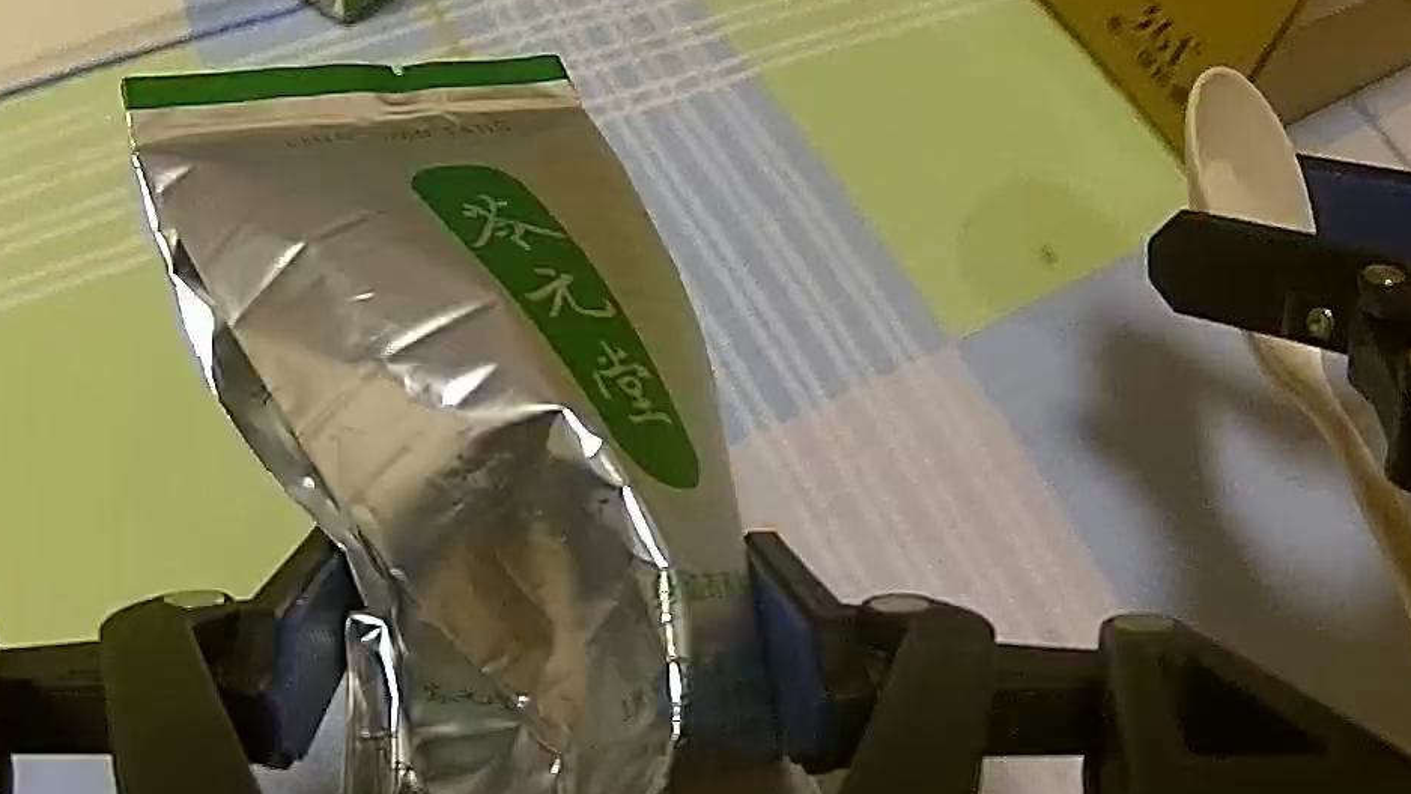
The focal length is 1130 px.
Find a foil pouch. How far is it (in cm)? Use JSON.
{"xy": [458, 343], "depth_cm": 13.4}
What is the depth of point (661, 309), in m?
0.149
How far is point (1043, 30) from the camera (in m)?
0.335
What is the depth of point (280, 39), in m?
0.309
